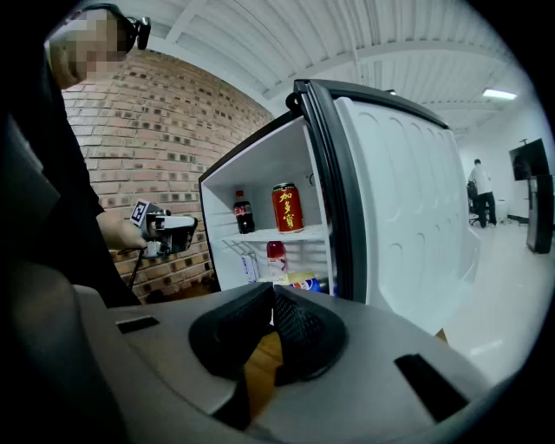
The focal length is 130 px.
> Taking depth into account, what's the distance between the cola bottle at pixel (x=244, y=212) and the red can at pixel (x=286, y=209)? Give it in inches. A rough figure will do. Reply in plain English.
Taking depth into account, the cola bottle at pixel (x=244, y=212) and the red can at pixel (x=286, y=209) are 8 inches apart.
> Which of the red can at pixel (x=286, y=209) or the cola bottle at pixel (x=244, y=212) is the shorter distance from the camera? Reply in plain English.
Of the red can at pixel (x=286, y=209) and the cola bottle at pixel (x=244, y=212), the shallower in depth is the red can.
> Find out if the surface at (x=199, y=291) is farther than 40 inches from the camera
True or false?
false
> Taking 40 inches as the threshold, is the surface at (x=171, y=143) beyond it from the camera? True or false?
false
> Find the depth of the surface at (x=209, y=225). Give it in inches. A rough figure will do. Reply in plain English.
The surface at (x=209, y=225) appears at a camera distance of 16 inches.
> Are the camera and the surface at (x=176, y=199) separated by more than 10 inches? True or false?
true
